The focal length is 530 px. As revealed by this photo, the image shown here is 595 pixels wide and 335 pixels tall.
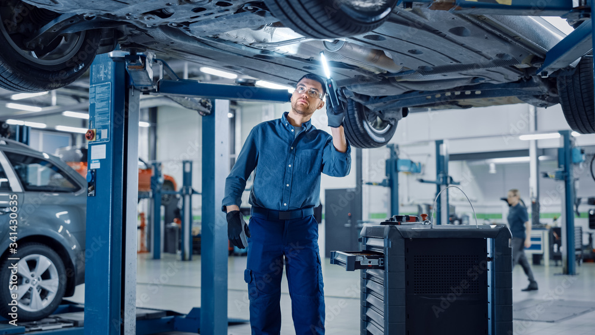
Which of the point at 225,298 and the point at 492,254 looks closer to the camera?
the point at 492,254

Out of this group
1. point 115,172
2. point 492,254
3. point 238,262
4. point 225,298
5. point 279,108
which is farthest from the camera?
point 279,108

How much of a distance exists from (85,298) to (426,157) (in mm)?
12879

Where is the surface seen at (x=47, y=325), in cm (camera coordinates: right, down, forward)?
(-183, 115, 390)

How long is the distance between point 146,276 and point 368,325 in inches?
275

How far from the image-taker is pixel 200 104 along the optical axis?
12.5 ft

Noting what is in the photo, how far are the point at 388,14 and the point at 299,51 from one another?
112 cm

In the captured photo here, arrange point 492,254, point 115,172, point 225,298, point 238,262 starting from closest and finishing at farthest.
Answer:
point 492,254, point 115,172, point 225,298, point 238,262

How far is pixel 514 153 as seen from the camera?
14.7 metres

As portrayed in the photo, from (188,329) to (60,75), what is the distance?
238 centimetres

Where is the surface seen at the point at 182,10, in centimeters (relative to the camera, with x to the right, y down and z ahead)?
(-50, -69, 234)

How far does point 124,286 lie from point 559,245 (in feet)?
35.7

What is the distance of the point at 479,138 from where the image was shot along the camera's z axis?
14.9 m

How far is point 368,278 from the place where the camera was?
8.63ft

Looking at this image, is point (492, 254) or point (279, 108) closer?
point (492, 254)

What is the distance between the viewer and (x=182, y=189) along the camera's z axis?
12086mm

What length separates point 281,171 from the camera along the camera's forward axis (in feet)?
8.52

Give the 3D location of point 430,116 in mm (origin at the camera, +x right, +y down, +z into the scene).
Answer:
(3558, -1369, 14273)

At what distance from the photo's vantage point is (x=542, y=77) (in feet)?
12.5

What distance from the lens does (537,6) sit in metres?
2.29

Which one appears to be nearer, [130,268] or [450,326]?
[450,326]

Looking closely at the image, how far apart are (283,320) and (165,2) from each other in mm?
3368

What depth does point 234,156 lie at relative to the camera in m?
14.9
